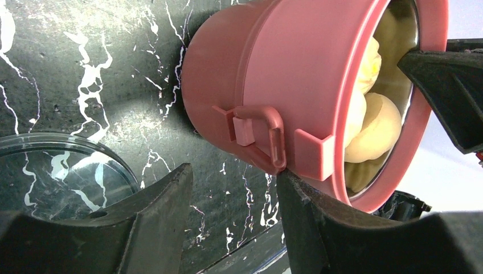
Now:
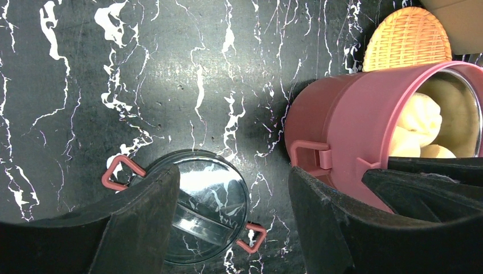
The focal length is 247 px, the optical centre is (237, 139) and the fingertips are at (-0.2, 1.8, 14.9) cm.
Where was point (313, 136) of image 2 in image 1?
[223, 93]
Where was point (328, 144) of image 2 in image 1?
[247, 107]
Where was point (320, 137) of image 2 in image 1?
[234, 94]
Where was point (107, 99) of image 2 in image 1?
out of view
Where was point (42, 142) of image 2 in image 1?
out of view
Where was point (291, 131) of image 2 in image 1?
[191, 86]
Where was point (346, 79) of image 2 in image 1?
[261, 5]
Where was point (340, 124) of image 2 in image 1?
[265, 75]
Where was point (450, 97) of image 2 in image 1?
[387, 31]
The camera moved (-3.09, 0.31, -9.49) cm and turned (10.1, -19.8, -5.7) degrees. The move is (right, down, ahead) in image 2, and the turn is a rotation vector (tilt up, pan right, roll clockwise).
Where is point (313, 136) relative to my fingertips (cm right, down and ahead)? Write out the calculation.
In image 1: (223, 93)
Lens distortion: small
Without the rotation = (223, 93) rotated by (-10.1, 19.8, 5.7) degrees = (313, 140)
Shift in y = 140 − 136 = 4 px, too small to triangulate
Depth by eye ≈ 25.1 cm
Right of the camera = (x − centre x) × depth / focal length = (313 − 237) × 25.1 / 247 = 7.7 cm
Down from the camera = (y − centre y) × depth / focal length = (136 − 139) × 25.1 / 247 = -0.3 cm
From the fingertips = (right, down, depth) − fingertips = (7.7, -0.3, 25.1) − (-0.2, 1.8, 14.9) = (7.9, -2.1, 10.2) cm
Would closing now pinch that exact spot? no
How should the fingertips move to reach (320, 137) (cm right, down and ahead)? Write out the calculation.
In image 1: (234, 94)
Lens distortion: small
Without the rotation = (234, 94) rotated by (-10.1, 19.8, 5.7) degrees = (325, 141)
Shift in x = 325 − 320 = 5 px, too small to triangulate
Depth by eye ≈ 23.9 cm
Right of the camera ≈ 8.2 cm
Down from the camera ≈ -0.2 cm
From the fingertips = (right, down, depth) − fingertips = (8.2, -0.2, 23.9) − (-0.2, 1.8, 14.9) = (8.4, -2.0, 9.0) cm
Would closing now pinch that exact spot? no
